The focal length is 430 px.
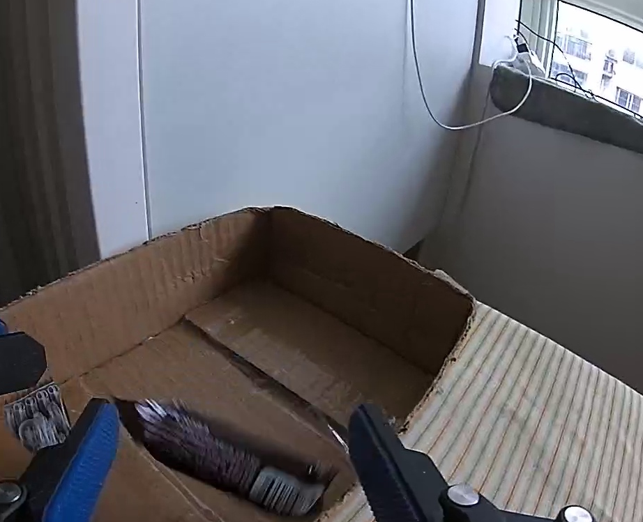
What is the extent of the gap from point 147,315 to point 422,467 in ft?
0.668

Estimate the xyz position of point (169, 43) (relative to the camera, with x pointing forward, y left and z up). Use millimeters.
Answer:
(213, 80, 127)

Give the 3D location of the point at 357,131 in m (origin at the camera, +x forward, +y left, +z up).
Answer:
(0.427, -0.040, 0.132)

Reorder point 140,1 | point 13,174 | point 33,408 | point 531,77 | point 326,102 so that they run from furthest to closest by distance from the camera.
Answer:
point 531,77 → point 326,102 → point 13,174 → point 140,1 → point 33,408

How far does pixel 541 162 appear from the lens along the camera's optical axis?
64.0cm

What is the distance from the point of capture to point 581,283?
25.50 inches

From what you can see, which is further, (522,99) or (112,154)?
(522,99)

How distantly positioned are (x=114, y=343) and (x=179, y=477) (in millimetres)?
97

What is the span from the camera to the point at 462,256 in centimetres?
78.9

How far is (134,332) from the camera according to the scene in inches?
9.42

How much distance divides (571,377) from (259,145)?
295 millimetres

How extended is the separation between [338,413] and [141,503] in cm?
11.4

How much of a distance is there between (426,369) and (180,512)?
0.169 m

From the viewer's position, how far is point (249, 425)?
207 millimetres

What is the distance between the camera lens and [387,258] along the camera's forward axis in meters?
0.263

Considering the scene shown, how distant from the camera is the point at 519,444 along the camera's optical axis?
22.5 centimetres

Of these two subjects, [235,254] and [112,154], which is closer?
[112,154]

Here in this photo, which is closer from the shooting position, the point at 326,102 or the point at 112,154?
the point at 112,154

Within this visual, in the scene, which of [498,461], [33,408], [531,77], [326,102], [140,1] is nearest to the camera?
[33,408]

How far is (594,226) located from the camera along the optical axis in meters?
0.609

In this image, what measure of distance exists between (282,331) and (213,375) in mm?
58

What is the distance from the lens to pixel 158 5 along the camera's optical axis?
19.5 cm

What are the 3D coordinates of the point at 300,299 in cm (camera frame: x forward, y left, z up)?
(30.8, 1.5, -2.7)
